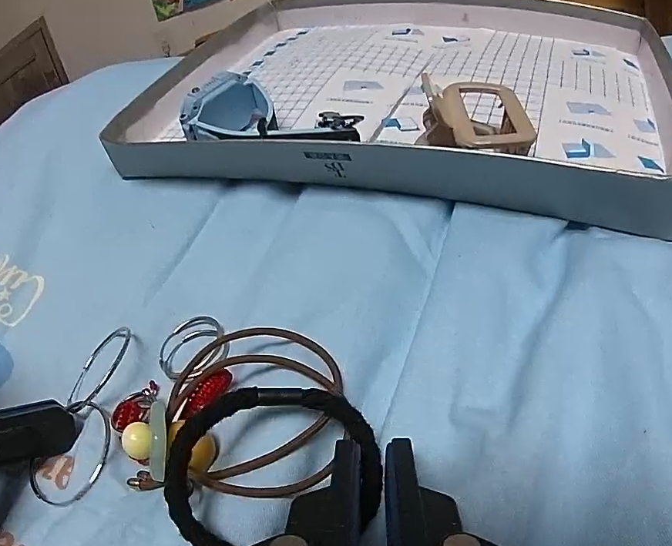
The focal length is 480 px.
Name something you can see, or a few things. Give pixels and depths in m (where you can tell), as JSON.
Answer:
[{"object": "grey tray", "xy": [400, 183], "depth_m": 0.211}, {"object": "blue watch", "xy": [226, 106], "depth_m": 0.271}, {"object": "blue cloth", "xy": [631, 353], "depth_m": 0.112}, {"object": "black hair tie", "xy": [269, 468]}]

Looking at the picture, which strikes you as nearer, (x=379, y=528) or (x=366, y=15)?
(x=379, y=528)

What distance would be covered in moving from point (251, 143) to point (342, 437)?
0.527 feet

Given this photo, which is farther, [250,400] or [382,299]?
[382,299]

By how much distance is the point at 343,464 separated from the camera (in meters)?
0.102

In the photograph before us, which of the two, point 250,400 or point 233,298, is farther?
point 233,298

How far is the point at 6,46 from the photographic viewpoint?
1329 mm

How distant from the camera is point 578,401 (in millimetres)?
104

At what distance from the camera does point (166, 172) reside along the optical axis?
27.8 cm

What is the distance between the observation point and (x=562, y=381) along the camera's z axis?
111mm

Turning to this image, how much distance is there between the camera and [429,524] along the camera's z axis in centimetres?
8.1

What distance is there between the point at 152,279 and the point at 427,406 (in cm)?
16.1

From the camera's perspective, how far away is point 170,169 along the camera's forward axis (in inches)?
10.79

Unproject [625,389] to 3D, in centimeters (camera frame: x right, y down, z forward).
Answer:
(7.4, 2.8, 10.3)

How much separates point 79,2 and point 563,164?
5.222 ft

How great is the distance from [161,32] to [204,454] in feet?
4.570

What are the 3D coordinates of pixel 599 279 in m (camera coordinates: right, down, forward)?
(0.087, 0.000, 0.140)

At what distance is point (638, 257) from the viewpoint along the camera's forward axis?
14.6cm
